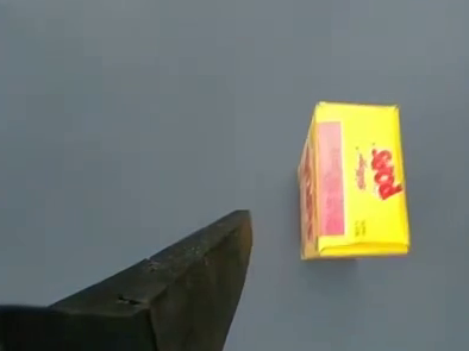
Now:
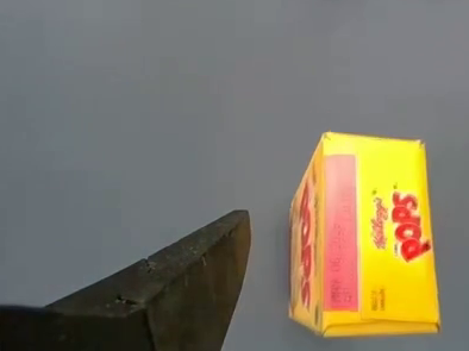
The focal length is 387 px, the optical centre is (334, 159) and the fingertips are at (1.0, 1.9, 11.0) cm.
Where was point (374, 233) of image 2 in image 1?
[357, 180]
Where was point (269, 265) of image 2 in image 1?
[282, 218]
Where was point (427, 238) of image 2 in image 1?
[400, 182]
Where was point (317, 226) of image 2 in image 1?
[314, 178]
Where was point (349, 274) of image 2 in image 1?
[338, 210]
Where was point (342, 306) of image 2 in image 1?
[333, 233]
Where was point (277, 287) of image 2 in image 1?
[291, 233]
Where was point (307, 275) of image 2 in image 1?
[311, 218]
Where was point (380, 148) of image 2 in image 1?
[361, 114]
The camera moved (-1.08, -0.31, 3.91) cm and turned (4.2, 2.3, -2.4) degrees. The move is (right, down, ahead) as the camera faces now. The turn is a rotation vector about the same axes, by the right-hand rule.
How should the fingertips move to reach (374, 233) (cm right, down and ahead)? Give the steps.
Same point in image 1: (357, 180)
Lens distortion: small
With the camera's turn undone = (357, 180) rotated by (-4.2, -2.3, 2.4) degrees = (340, 209)
Shift in x = 340 - 374 = -34 px
Pixels from centre = 340 - 334 = 6 px
Depth = (focal length * move right - pixels from centre * move ahead) / shift = (387 * (-1.08) - 6 * 3.91) / (-34) = (-417.96 - 23.46) / (-34) = -441.42 / (-34) = 13.0 cm
Right of the camera = (x - centre x) * depth / focal length = (374 - 334) * 13.0 / 387 = 1.3 cm
Down from the camera = (y - centre y) * depth / focal length = (233 - 159) * 13.0 / 387 = 2.5 cm
From the fingertips = (right, down, depth) - fingertips = (1.3, 2.5, 13.0) - (1.0, 1.9, 11.0) = (0.3, 0.6, 2.0) cm
Would closing now pinch that exact spot? no
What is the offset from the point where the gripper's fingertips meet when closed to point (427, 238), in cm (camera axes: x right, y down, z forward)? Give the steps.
Same point in image 1: (400, 182)
Lens distortion: small
With the camera's turn undone = (400, 182) rotated by (-4.2, -2.3, 2.4) degrees = (383, 213)
Shift in x = 383 - 427 = -44 px
Pixels from centre = 383 - 334 = 49 px
Depth = (focal length * move right - pixels from centre * move ahead) / shift = (387 * (-1.08) - 49 * 3.91) / (-44) = (-417.96 - 191.59) / (-44) = -609.55 / (-44) = 13.9 cm
Right of the camera = (x - centre x) * depth / focal length = (427 - 334) * 13.9 / 387 = 3.3 cm
Down from the camera = (y - centre y) * depth / focal length = (238 - 159) * 13.9 / 387 = 2.8 cm
From the fingertips = (right, down, depth) - fingertips = (3.3, 2.8, 13.9) - (1.0, 1.9, 11.0) = (2.3, 0.9, 2.9) cm
Would closing now pinch that exact spot? no
